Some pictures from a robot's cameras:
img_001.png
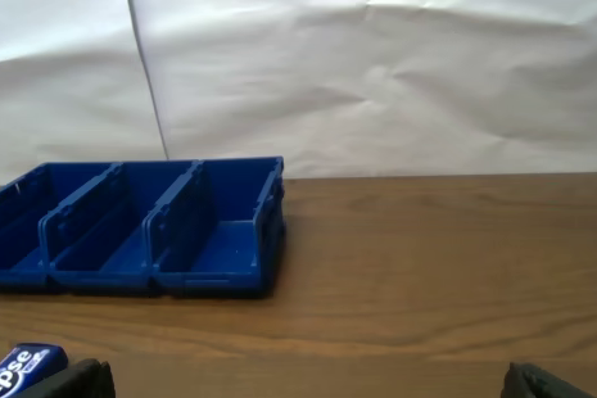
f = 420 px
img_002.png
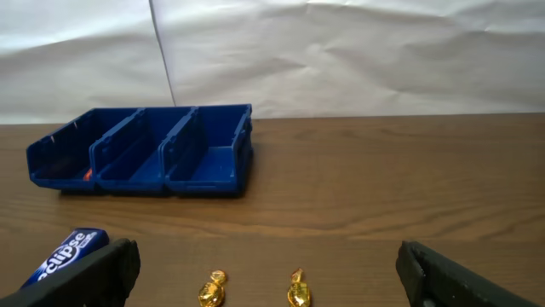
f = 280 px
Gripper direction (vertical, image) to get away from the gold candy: up.
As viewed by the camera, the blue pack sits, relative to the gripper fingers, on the left.
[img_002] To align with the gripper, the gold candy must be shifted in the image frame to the right.
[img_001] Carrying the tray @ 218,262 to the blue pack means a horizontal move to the left in the frame.
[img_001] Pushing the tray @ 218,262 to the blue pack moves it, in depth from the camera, closer
